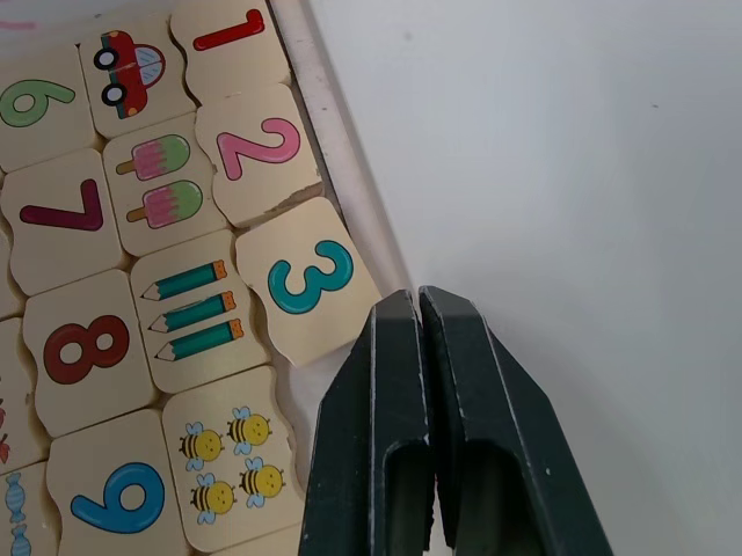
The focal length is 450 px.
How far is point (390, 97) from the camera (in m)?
0.123
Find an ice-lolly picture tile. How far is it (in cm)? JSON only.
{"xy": [251, 133], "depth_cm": 11.9}
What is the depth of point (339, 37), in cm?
12.8
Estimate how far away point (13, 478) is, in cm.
10.4
